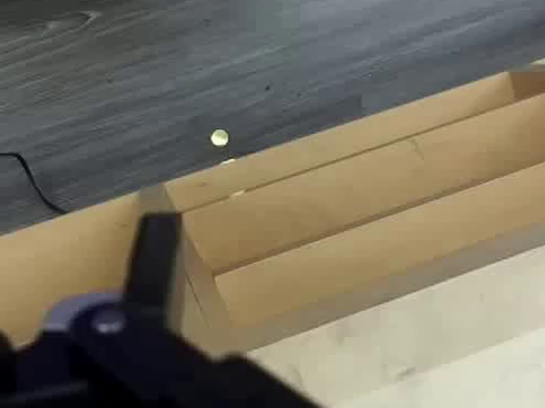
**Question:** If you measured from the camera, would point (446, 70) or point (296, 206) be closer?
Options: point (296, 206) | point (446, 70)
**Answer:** point (296, 206)

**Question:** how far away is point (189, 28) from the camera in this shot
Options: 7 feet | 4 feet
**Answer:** 4 feet

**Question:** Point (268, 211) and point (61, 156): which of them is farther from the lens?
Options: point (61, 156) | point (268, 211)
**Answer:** point (61, 156)

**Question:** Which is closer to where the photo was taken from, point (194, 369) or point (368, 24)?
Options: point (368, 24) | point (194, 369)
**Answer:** point (194, 369)

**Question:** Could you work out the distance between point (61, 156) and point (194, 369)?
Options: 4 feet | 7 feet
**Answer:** 4 feet

